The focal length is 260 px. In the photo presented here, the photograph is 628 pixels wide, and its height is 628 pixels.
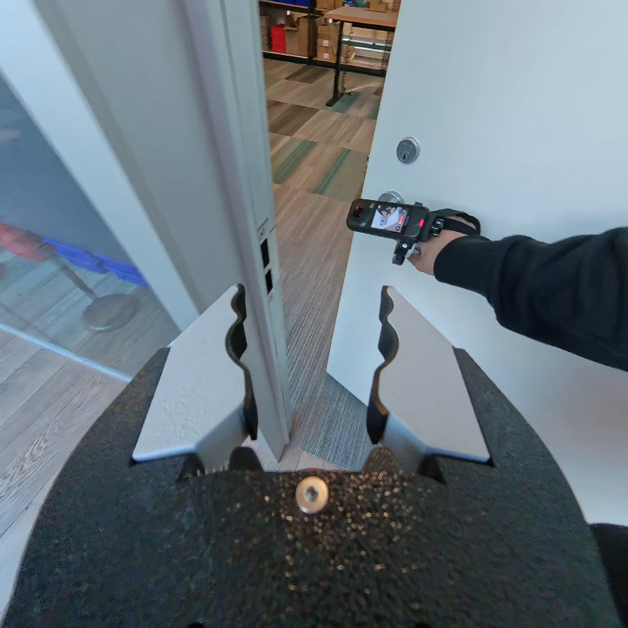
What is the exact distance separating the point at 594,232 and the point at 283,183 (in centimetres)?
222.6

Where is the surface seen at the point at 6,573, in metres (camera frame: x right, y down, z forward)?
(-0.927, 0.782, 0.793)

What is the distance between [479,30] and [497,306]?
1.039 ft

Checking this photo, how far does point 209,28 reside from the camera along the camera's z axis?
12.3 centimetres

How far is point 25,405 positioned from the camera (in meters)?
1.067

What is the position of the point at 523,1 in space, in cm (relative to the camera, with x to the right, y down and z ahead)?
(21.7, -32.4, 27.3)

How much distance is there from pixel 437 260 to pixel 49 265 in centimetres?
68.6

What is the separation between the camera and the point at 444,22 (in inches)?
12.32

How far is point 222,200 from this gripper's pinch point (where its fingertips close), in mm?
99

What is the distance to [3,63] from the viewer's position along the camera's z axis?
0.096 meters

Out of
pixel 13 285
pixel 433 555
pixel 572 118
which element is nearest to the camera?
pixel 433 555

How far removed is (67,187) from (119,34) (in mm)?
218

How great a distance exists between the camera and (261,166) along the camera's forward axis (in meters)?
0.207

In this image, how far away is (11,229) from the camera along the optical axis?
1.264 ft

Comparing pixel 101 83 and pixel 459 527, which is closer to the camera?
pixel 459 527

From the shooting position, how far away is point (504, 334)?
19.52 inches

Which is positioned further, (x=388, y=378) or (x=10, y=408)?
(x=10, y=408)

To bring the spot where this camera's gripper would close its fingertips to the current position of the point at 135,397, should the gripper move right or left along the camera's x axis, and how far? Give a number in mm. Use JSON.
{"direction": "left", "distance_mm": 49}

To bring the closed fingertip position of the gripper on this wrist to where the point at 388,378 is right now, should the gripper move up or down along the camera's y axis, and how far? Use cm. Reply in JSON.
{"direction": "down", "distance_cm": 3.4}

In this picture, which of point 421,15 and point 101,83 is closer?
point 101,83

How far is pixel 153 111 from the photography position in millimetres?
120

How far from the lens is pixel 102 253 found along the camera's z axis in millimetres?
350

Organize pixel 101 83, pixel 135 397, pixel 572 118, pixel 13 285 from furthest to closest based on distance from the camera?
pixel 13 285 → pixel 572 118 → pixel 101 83 → pixel 135 397

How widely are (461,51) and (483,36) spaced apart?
0.023 meters

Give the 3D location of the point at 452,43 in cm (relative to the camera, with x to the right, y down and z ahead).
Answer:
(16.8, -32.7, 31.9)

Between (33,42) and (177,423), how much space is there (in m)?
0.130

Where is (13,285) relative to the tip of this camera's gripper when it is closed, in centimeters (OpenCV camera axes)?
(-78.4, -6.1, 53.4)
